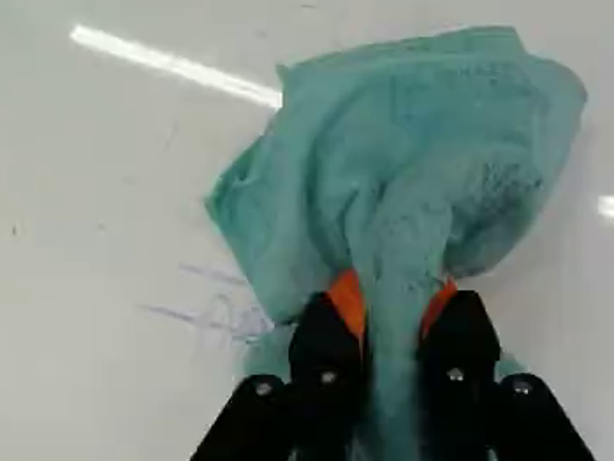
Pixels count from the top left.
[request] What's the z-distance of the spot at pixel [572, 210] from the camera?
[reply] 7.7 inches, roughly.
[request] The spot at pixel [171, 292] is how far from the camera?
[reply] Looks like 9.0 inches.
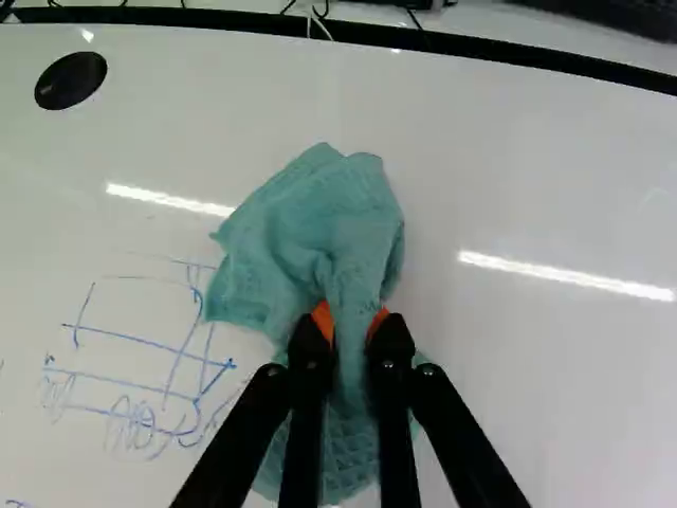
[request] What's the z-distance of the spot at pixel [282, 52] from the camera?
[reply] 11.2 inches, roughly.
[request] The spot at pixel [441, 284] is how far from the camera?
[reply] Looks like 8.4 inches.
